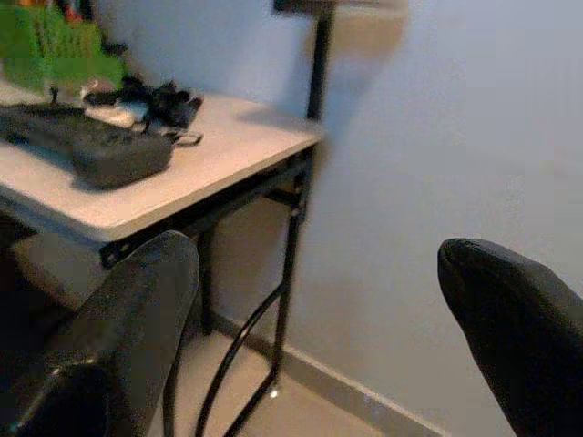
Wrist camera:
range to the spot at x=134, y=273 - 72 mm
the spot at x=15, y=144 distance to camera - 426 mm
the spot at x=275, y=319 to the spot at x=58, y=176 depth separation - 588 mm
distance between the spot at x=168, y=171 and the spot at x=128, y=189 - 58 mm
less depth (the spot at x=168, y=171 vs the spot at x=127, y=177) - the spot at x=127, y=177
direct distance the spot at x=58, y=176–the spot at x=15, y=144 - 114 mm
